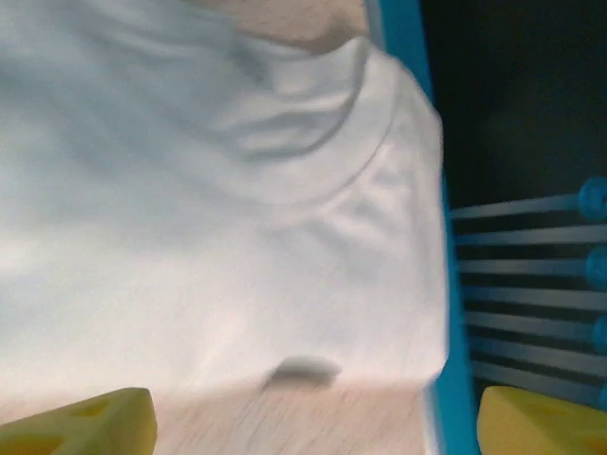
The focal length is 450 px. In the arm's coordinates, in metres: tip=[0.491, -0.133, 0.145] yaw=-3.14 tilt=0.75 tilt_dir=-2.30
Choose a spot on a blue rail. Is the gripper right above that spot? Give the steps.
Blue rail: pixel (444, 423)
Where the gripper would land: (190, 351)
Gap right in the image: about 0.184 m
Gap up in the image: about -0.070 m
Image right, in the arm's axes = (cos(yaw), sin(yaw)) = (cos(-3.14), sin(-3.14)) = (-1.000, -0.002)
Image up, in the arm's axes = (-sin(yaw), cos(yaw)) = (0.002, -1.000)
Move = gap right * image right + gap up * image up = 0.184 * (-1.000, -0.002) + (-0.070) * (0.002, -1.000) = (-0.184, 0.070) m
New position = tip + move = (0.491, -0.133) + (-0.184, 0.070) = (0.307, -0.063) m
Distance to move = sqrt((-0.184)^2 + 0.070^2) = 0.197 m
Lined up (within 0.02 m)? 0.197 >= 0.02, so no
